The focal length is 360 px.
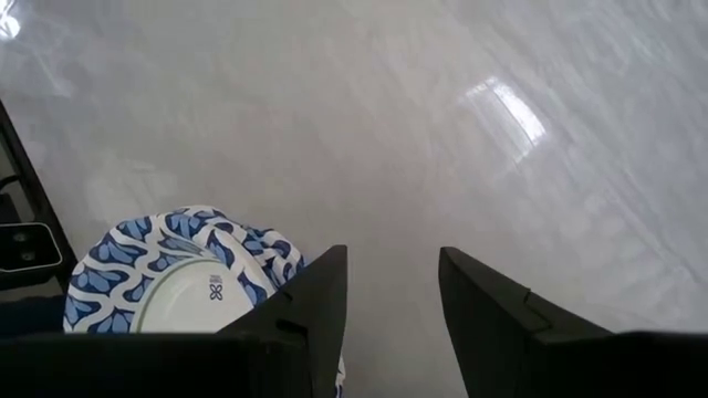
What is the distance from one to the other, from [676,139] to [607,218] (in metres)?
0.056

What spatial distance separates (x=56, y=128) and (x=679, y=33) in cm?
50.0

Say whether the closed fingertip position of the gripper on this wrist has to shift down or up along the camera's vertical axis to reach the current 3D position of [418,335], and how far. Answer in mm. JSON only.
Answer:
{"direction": "down", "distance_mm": 73}

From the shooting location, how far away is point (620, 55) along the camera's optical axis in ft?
0.683

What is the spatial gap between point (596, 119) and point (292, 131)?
20.3 cm

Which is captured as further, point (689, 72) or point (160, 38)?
point (160, 38)

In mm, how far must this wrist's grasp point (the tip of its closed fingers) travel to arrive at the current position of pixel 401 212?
140

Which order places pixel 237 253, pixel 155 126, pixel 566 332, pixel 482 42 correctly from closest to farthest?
1. pixel 566 332
2. pixel 237 253
3. pixel 482 42
4. pixel 155 126

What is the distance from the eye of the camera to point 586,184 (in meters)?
0.212

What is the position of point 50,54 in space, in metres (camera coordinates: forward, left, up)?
(0.358, 0.311, 0.148)

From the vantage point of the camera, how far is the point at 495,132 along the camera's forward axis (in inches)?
9.04

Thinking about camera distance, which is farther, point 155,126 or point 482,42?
point 155,126

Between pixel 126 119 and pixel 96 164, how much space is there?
5.2 cm

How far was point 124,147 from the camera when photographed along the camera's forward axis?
0.322 m

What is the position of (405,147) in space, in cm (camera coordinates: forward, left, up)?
(24.8, -3.3, 3.7)

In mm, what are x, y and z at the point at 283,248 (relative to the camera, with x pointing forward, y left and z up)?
(203, 42, -27)

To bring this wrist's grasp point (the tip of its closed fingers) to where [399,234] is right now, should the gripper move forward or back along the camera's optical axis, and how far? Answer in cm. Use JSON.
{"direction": "forward", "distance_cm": 13.8}

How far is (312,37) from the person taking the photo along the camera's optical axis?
0.896ft

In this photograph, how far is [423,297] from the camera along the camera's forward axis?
24.1 centimetres

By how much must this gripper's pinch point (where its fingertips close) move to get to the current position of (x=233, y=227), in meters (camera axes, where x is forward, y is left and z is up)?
(0.090, 0.080, 0.004)

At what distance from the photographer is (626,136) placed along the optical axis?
206 mm

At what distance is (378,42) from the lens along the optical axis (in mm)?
256

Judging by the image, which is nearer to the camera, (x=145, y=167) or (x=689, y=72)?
(x=689, y=72)

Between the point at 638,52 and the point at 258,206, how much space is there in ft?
0.880

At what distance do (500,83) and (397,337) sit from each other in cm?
18.2

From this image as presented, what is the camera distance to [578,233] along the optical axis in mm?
212

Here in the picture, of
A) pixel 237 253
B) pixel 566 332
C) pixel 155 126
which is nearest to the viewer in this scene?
pixel 566 332
